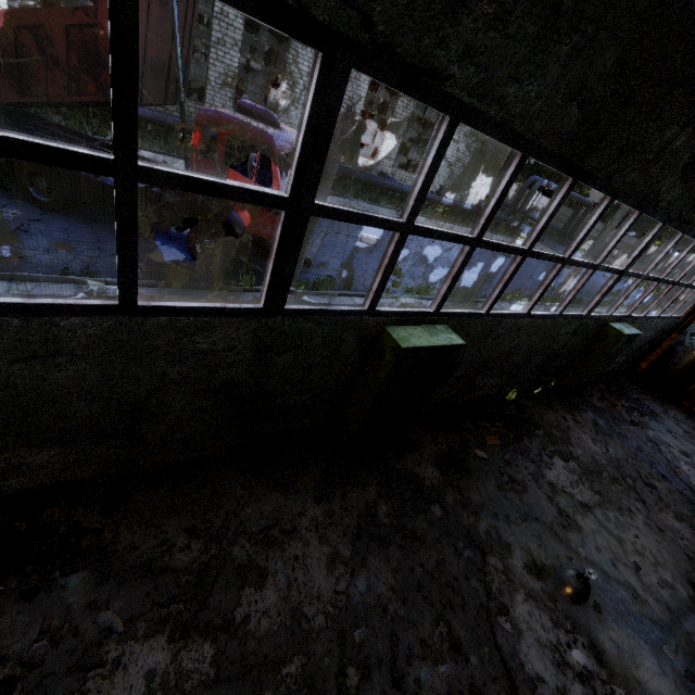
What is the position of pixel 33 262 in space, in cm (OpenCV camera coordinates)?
(-668, -181, 738)

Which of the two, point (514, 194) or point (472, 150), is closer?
point (472, 150)

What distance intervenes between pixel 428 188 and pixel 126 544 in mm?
5244

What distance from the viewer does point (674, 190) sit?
630 cm

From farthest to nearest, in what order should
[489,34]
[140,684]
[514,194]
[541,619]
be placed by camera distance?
[514,194]
[541,619]
[140,684]
[489,34]

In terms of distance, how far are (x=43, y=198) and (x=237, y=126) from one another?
222 inches

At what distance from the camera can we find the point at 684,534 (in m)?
7.41

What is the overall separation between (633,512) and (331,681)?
7.34 meters

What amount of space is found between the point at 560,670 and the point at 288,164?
84.5 ft

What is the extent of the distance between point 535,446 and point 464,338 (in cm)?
387

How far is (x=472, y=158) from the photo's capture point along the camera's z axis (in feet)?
109

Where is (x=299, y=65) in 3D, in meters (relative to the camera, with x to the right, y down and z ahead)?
(-3.08, -17.98, 22.17)

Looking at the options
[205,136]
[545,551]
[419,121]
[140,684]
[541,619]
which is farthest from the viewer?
[419,121]

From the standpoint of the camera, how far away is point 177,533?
167 inches

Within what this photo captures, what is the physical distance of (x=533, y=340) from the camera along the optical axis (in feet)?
25.3

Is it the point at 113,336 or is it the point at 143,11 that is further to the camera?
the point at 143,11

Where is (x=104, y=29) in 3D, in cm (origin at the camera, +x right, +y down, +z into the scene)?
(-469, -614, 671)

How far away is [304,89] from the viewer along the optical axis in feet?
76.0

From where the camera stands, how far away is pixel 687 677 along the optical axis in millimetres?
4953

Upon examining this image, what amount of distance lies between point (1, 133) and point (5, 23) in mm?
8316

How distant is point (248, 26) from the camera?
1292 inches

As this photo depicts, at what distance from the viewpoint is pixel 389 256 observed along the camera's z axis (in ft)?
13.7

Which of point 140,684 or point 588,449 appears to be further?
point 588,449
